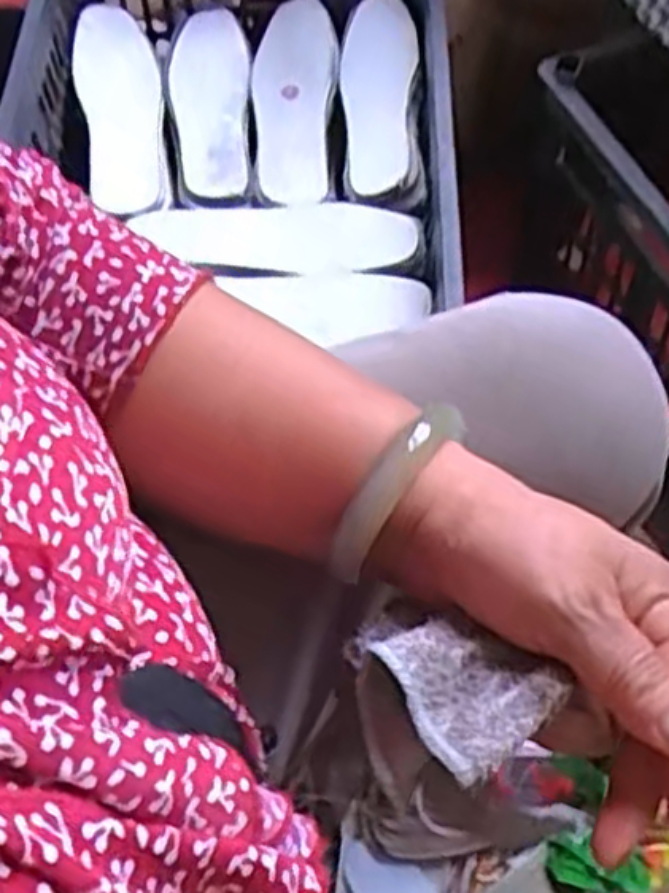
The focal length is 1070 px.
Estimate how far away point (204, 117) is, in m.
0.909
